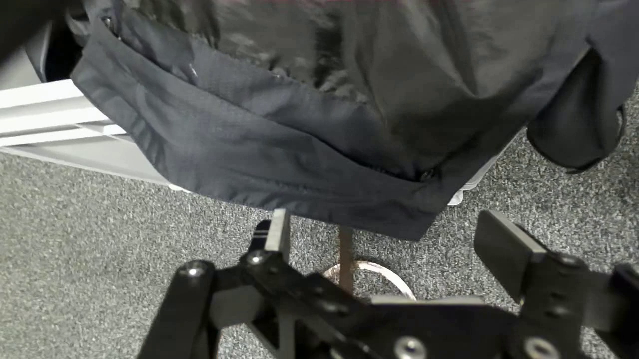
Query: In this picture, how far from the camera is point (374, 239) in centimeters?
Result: 87.8 cm.
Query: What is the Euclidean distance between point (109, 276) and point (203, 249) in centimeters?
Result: 36.9 cm.
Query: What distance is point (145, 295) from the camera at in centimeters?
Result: 107.0 cm.
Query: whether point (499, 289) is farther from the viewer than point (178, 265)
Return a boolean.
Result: False
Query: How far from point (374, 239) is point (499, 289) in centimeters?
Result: 30.1 cm.
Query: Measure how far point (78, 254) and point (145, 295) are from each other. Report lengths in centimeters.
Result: 32.8 cm.
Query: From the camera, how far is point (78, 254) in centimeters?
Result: 118.5 cm.
